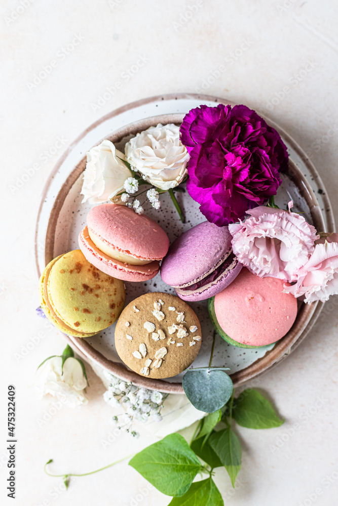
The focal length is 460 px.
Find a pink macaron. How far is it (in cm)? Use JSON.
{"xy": [123, 243], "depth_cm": 22.5}
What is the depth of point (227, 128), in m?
0.216
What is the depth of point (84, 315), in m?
0.244
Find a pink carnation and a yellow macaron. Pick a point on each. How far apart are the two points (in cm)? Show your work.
Pink carnation: at (273, 242), depth ≈ 23.4 cm
Yellow macaron: at (80, 296), depth ≈ 24.4 cm
Gap in the image plane ≈ 10.4 cm
Depth gap = 24.4 − 23.4 = 1.0 cm
Distance = √(gap in the image plane² + depth gap²) = √(10.4² + 1.0²) = 10.4 cm
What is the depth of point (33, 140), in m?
0.297
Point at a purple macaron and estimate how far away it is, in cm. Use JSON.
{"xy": [200, 262], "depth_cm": 23.0}
